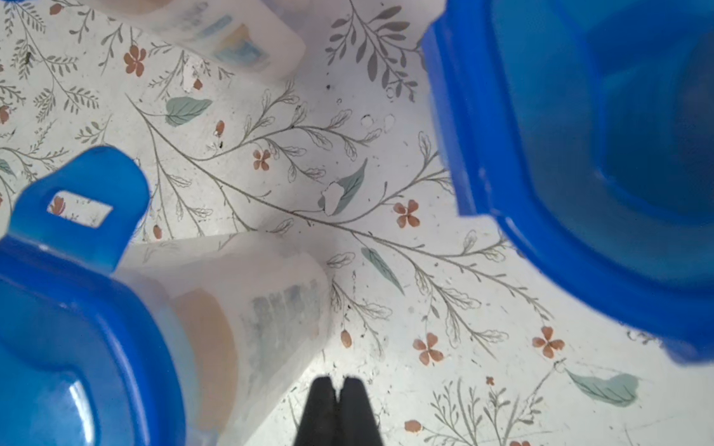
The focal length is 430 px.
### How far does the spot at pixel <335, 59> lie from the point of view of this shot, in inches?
9.0 in or so.

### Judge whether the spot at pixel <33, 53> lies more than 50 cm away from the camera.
nope

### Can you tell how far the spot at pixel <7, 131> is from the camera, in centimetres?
Depth: 28.8 cm.

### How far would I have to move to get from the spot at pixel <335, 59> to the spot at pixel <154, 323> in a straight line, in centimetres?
Straight line: 17.2 cm.

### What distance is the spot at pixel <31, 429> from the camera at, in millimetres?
Somewhere near 97 mm.

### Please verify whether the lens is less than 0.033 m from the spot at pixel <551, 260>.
nope

